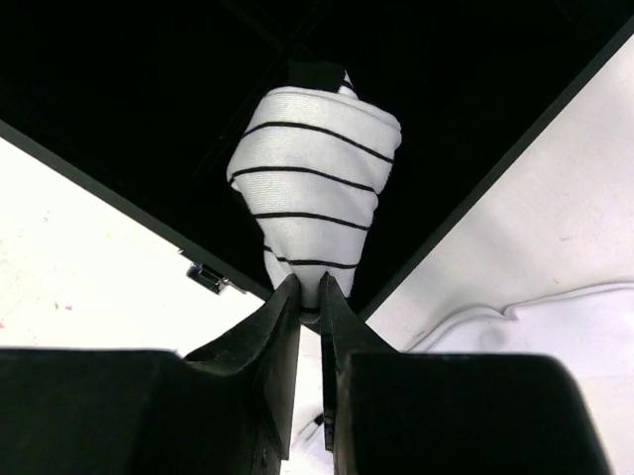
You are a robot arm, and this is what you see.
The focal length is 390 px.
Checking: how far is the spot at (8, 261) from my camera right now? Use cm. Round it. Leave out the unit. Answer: 21
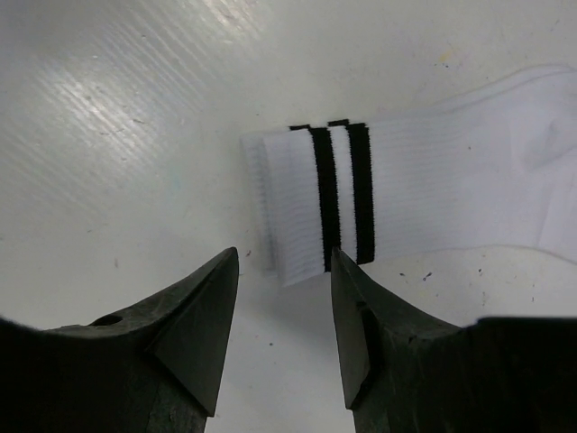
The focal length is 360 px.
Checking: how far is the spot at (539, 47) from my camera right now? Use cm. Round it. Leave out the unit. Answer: 17
